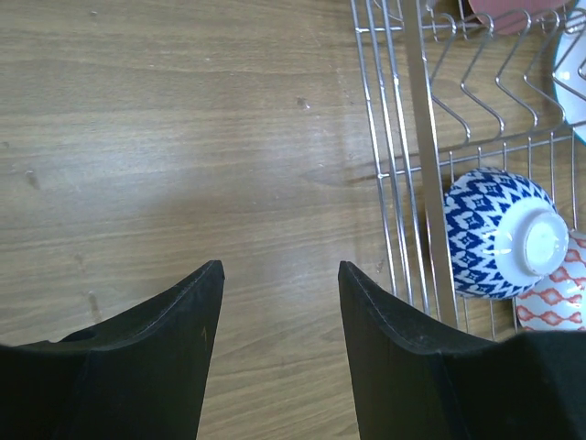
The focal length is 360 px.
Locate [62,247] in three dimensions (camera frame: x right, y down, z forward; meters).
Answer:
(-0.154, 0.016, 0.235)

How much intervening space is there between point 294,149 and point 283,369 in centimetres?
17.9

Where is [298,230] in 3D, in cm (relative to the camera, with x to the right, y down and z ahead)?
(0.2, 0.5, 28.8)

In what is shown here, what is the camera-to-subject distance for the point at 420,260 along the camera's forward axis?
1.049 feet

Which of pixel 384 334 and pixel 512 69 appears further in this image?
pixel 512 69

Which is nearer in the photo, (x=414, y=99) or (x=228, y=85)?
(x=414, y=99)

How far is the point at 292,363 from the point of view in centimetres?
29.7

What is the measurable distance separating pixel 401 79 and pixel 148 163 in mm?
218

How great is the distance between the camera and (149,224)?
25.2 cm

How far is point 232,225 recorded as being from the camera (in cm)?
27.1

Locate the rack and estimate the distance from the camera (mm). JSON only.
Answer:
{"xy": [442, 237], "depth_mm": 202}

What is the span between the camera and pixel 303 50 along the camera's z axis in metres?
0.277

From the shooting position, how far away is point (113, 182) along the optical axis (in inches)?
9.53

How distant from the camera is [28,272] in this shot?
0.755 ft

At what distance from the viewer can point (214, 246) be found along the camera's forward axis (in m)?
0.268

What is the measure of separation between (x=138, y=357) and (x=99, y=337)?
0.010m

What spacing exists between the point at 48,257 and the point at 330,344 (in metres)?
0.221

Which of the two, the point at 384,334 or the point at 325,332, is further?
the point at 325,332
